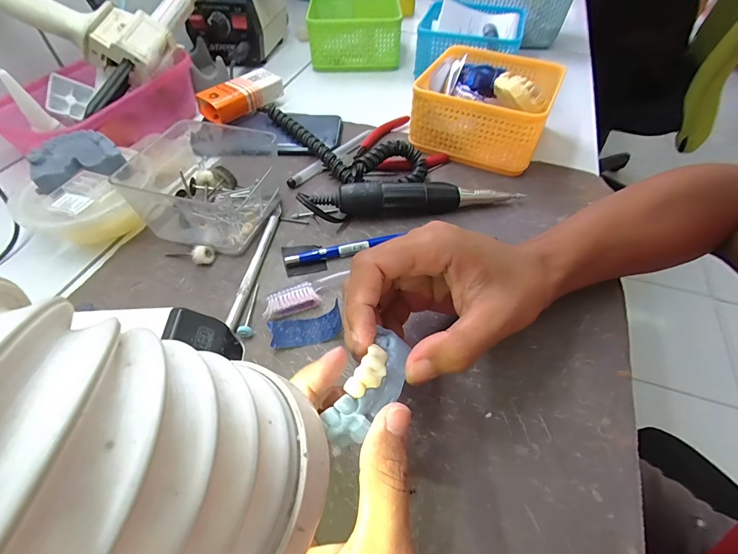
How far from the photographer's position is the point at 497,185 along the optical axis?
14.56 inches

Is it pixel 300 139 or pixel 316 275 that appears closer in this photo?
pixel 316 275

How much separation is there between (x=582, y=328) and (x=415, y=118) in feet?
0.824

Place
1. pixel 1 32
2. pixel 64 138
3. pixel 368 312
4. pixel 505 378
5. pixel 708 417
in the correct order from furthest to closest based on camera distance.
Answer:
pixel 708 417, pixel 1 32, pixel 64 138, pixel 505 378, pixel 368 312

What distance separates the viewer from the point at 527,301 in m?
0.196

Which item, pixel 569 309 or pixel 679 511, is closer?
pixel 569 309

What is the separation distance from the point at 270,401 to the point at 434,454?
0.473 ft

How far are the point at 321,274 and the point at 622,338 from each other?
0.223 metres

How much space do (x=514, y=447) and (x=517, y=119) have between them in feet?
0.891

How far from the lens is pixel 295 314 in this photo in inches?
10.43

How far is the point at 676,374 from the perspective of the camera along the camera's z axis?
1.039m

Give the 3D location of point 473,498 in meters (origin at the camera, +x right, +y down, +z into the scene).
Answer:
(0.056, 0.118, 0.195)

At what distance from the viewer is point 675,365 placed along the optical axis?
104.0 cm

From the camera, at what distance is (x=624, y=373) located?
23.9 centimetres

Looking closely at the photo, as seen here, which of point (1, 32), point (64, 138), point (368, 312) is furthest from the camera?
point (1, 32)

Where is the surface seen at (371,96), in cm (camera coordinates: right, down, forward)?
(0.4, -26.2, 53.3)

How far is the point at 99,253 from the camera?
31.1 centimetres

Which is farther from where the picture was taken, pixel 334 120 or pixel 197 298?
pixel 334 120

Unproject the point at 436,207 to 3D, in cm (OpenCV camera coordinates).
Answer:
(6.0, -6.1, 32.4)

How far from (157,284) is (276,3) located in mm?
479

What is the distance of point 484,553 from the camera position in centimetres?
18.1

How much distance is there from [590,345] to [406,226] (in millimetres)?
168

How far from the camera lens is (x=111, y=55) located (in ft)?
1.186
